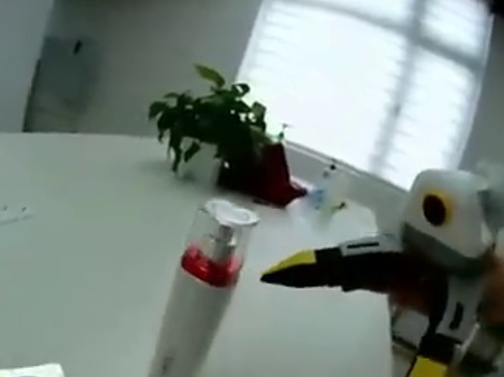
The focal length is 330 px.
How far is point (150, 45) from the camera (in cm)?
259.1
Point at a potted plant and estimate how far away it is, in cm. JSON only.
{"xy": [216, 128], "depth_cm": 89.3}
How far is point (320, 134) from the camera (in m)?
2.273
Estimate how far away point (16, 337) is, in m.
0.257
